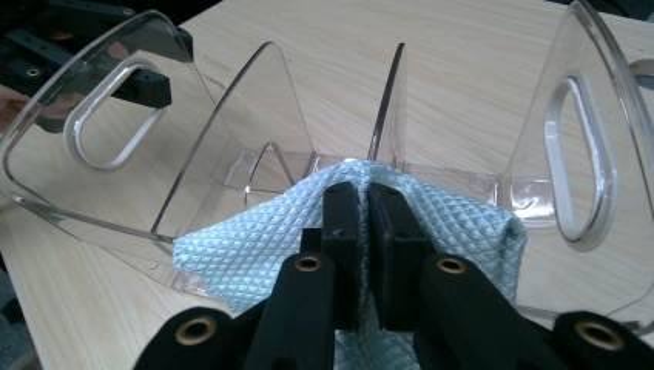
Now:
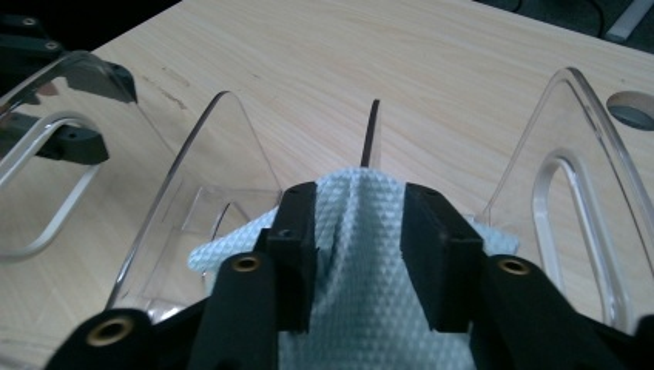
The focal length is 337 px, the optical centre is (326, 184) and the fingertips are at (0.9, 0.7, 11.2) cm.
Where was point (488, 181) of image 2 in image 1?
[508, 139]
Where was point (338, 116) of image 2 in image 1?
[366, 90]
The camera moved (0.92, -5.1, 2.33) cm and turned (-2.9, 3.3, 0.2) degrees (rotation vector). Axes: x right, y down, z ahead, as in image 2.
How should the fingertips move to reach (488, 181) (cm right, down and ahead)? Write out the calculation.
In image 1: (508, 139)
Lens distortion: small
With the camera's turn undone = (508, 139) rotated by (2.9, -3.3, -0.2) degrees = (485, 122)
Parallax in y = 122 - 181 = -59 px
Pixels from centre = 122 - 184 = -62 px
Depth = (focal length × move down - pixels from centre × move ahead) / parallax = (337 × (-5.1) - (-62) × 2.33) / (-59) = (-1718.7 - (-144.46)) / (-59) = -1574.24 / (-59) = 26.7 cm
Right of the camera = (x - centre x) × depth / focal length = (488 - 326) × 26.7 / 337 = 12.8 cm
Down from the camera = (y - centre y) × depth / focal length = (181 - 184) × 26.7 / 337 = -0.2 cm
Offset = (right, down, depth) - fingertips = (12.8, -0.2, 26.7) - (0.9, 0.7, 11.2) = (11.9, -0.9, 15.5) cm
Between the fingers? no
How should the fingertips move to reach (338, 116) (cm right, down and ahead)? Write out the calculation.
In image 1: (366, 90)
Lens distortion: small
With the camera's turn undone = (366, 90) rotated by (2.9, -3.3, -0.2) degrees = (347, 72)
Parallax in y = 72 - 116 = -44 px
Pixels from centre = 72 - 184 = -112 px
Depth = (focal length × move down - pixels from centre × move ahead) / parallax = (337 × (-5.1) - (-112) × 2.33) / (-44) = (-1718.7 - (-260.96)) / (-44) = -1457.74 / (-44) = 33.1 cm
Right of the camera = (x - centre x) × depth / focal length = (338 - 326) × 33.1 / 337 = 1.2 cm
Down from the camera = (y - centre y) × depth / focal length = (116 - 184) × 33.1 / 337 = -6.7 cm
Offset = (right, down, depth) - fingertips = (1.2, -6.7, 33.1) - (0.9, 0.7, 11.2) = (0.3, -7.4, 21.9) cm
Between the fingers? no
